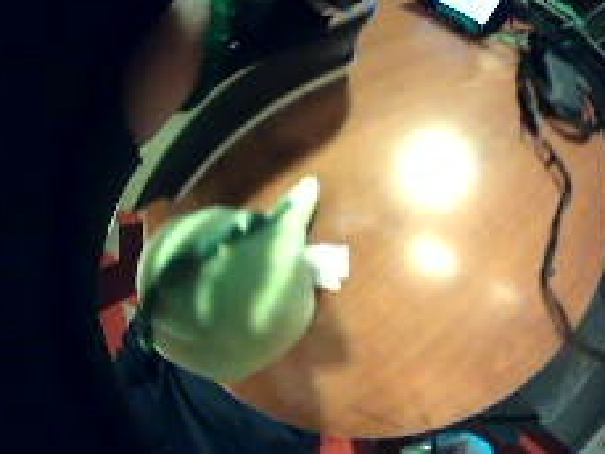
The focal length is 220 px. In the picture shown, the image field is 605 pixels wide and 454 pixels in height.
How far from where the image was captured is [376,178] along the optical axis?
0.181 metres

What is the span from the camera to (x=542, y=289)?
0.358ft

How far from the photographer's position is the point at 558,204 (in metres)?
0.106

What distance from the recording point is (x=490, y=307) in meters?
0.133

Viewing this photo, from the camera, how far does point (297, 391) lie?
19.9cm

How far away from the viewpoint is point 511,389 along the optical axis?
109 mm

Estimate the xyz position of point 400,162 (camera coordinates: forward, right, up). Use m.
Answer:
(0.175, 0.083, 0.059)

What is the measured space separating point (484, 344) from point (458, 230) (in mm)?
120

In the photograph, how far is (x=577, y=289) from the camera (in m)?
0.085

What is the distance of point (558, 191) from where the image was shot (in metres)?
0.106

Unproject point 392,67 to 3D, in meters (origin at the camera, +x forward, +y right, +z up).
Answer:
(0.188, 0.075, 0.181)

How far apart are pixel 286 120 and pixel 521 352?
1.162ft

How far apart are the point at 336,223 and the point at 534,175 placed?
21.1cm

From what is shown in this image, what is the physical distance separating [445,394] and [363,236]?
18.6cm

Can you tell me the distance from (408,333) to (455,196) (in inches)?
5.30

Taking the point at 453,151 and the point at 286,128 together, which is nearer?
the point at 453,151

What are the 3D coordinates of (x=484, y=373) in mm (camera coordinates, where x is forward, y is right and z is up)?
(127, 161, -155)

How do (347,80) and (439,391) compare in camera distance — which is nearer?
(439,391)

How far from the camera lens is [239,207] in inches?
8.90

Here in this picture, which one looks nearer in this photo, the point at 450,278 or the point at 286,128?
the point at 450,278

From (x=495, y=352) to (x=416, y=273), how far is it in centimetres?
12.4
